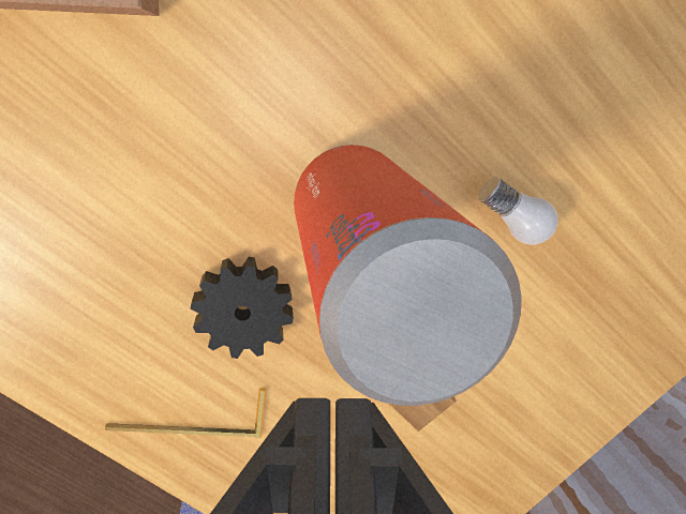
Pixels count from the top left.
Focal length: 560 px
Could you check which is nearer to the camera, the can @ (401, 281) or the gear @ (242, 321)?
(A) the can (B) the gear
(A) the can
What depth does the camera see the bulb @ (520, 211) at?
(A) 25.9 centimetres (B) 62.3 centimetres (C) 40.2 centimetres
(A) 25.9 centimetres
Checking: how far is the hex key @ (199, 429) from my camera right now?
(A) 29.3 centimetres (B) 14.3 centimetres (C) 3.4 centimetres (D) 7.0 centimetres
(A) 29.3 centimetres
dist the bulb @ (520, 211) to the surface at (679, 79)?
(A) 10.0 centimetres (B) 41.6 centimetres (C) 85.0 centimetres (D) 20.4 centimetres
(A) 10.0 centimetres
is the surface at (682, 286) behind the surface at (387, 102) depth-wise
(A) Yes (B) No
(A) Yes
How far is the hex key @ (199, 429) located from the gear @ (242, 321)?
(A) 4.3 centimetres (B) 2.5 centimetres (C) 12.4 centimetres (D) 7.3 centimetres
(D) 7.3 centimetres
I want to know how far the surface at (457, 87) is from the camera.
(A) 25.5 centimetres (B) 15.0 centimetres
(A) 25.5 centimetres
I'd like the distance from the camera to the surface at (401, 408).
(A) 54.9 centimetres (B) 27.9 centimetres (C) 108.1 centimetres
(B) 27.9 centimetres
